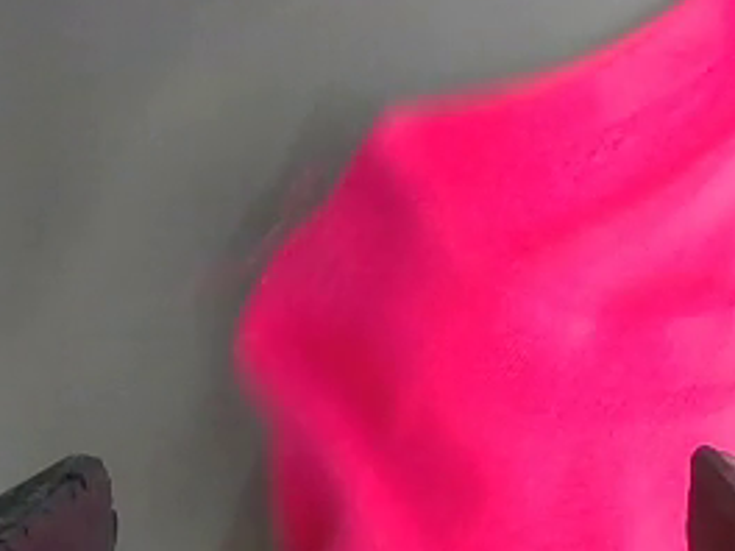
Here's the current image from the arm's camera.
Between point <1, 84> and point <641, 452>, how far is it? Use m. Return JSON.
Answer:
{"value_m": 0.128}
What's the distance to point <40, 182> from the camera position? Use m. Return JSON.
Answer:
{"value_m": 0.186}
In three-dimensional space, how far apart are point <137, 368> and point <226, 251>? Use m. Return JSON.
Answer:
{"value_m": 0.025}
